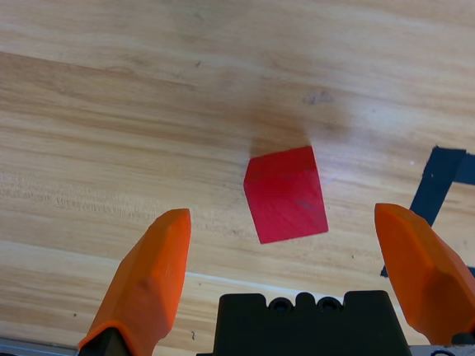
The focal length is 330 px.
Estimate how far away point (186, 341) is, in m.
0.289
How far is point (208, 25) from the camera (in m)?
0.174
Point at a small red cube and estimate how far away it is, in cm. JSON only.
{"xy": [281, 181], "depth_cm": 16.9}
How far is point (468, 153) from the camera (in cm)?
19.8
